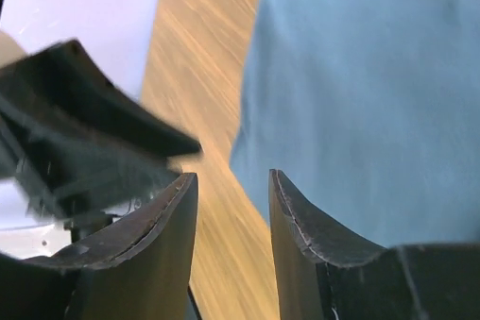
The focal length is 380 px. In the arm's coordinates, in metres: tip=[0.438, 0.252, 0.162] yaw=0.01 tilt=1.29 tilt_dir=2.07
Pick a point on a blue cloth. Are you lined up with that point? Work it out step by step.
Blue cloth: at (395, 90)
Where the gripper would land if lowered straight down: (419, 176)
Error right in the picture: about -0.014 m
Error up in the picture: about 0.053 m
Picture right, in the arm's axes = (cos(yaw), sin(yaw)) = (cos(0.01), sin(0.01)) = (1.000, 0.010)
Picture up, in the arm's axes = (-sin(yaw), cos(yaw)) = (-0.010, 1.000)
Move = error right * picture right + error up * picture up = -0.014 * (1.000, 0.010) + 0.053 * (-0.010, 1.000) = (-0.015, 0.053) m
New position = tip + move = (0.438, 0.252) + (-0.015, 0.053) = (0.423, 0.305) m
Length of the move = sqrt((-0.015)^2 + 0.053^2) = 0.055 m
Lined up (within 0.02 m)? 0.055 >= 0.02, so no
